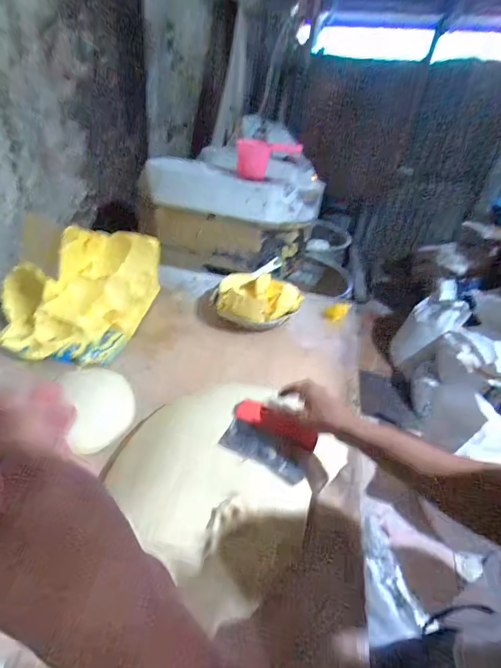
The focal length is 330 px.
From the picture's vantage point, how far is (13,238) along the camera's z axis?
1213 mm

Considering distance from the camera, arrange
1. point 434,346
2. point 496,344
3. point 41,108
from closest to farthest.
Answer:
point 41,108
point 496,344
point 434,346

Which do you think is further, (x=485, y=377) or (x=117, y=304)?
(x=485, y=377)

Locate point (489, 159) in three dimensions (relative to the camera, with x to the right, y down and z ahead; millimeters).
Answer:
(1236, -903, 1722)

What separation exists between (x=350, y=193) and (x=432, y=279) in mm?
785

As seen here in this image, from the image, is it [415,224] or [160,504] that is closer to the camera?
[160,504]

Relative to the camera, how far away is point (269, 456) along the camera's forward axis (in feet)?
1.650

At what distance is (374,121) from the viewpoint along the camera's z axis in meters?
1.265

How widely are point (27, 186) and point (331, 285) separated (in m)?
1.359

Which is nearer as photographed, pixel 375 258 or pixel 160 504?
pixel 160 504

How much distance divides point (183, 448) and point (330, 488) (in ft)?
0.912

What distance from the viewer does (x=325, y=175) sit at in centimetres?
163.9

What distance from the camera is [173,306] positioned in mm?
1020

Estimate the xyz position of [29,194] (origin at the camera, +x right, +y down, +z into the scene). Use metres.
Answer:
(-0.792, -0.499, 1.197)

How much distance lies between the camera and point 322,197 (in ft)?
5.709

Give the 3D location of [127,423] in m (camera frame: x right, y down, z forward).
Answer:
(-0.225, 0.164, 0.611)

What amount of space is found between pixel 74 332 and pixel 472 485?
821mm

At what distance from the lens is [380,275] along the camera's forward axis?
86.93 inches

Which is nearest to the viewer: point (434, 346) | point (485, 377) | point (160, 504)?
point (160, 504)

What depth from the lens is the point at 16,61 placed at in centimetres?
105.3

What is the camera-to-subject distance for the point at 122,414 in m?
0.614

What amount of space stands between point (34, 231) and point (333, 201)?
4.693 ft

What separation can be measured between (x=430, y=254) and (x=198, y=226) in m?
1.555
